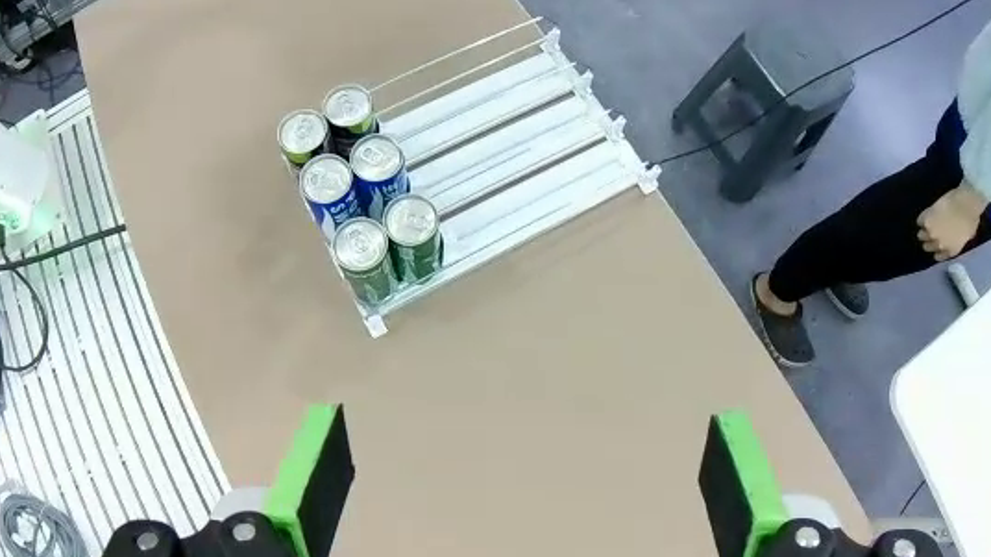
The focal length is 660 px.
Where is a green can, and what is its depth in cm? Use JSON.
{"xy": [411, 217], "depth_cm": 60.9}
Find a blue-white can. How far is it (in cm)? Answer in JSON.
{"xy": [378, 161], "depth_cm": 62.5}
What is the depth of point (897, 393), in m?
0.73
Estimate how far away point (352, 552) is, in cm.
62.3
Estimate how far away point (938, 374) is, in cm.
74.5
